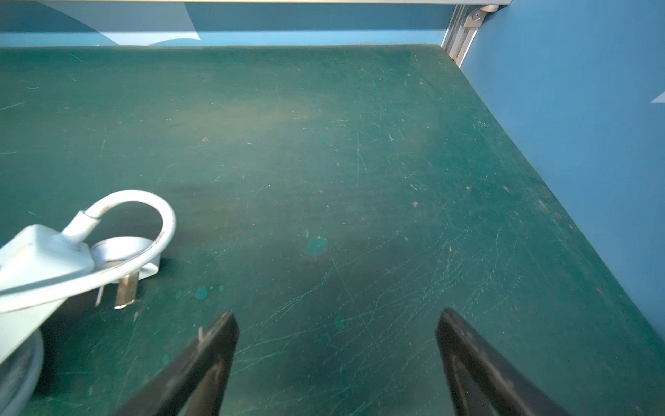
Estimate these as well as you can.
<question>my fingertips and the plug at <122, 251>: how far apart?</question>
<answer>14.7 centimeters.</answer>
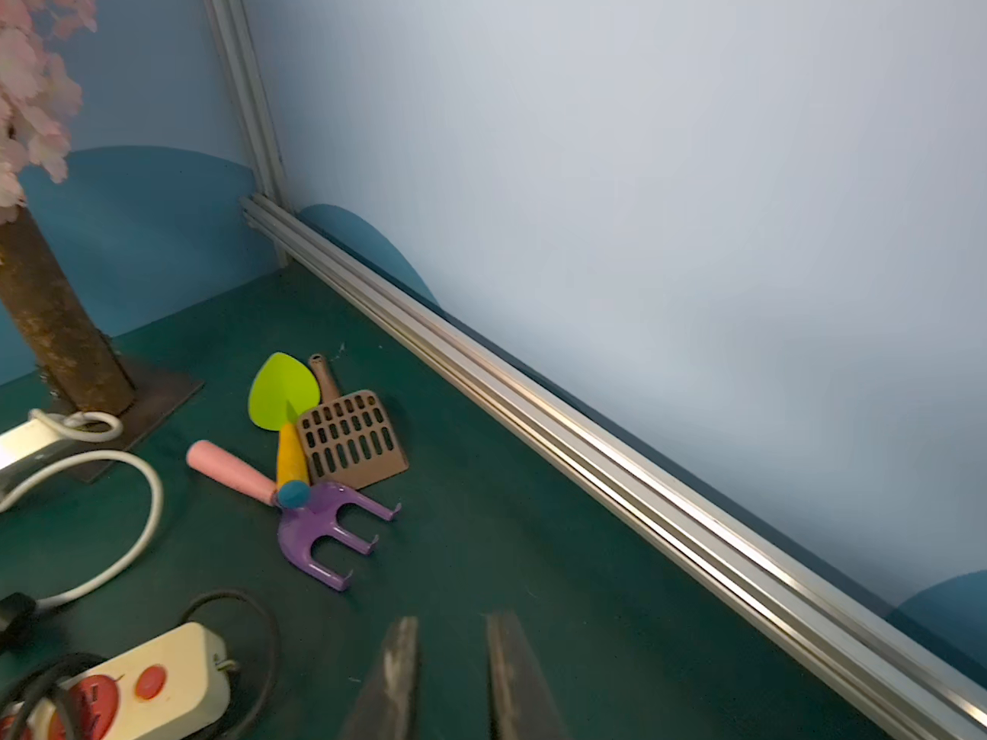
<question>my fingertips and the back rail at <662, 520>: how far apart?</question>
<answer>26.6 centimeters.</answer>
